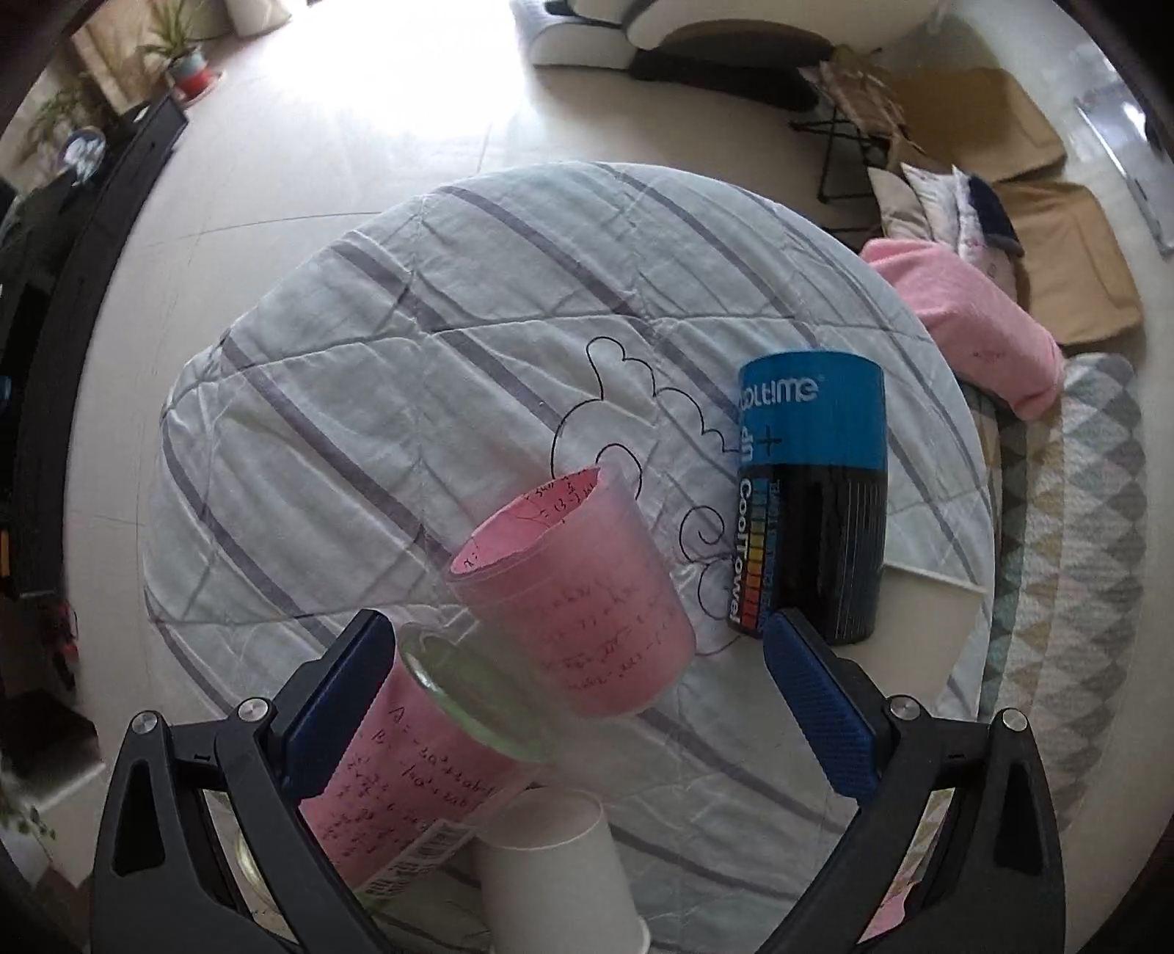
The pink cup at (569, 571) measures 2.0 inches across.
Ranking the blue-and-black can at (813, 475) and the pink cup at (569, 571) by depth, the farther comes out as the blue-and-black can.
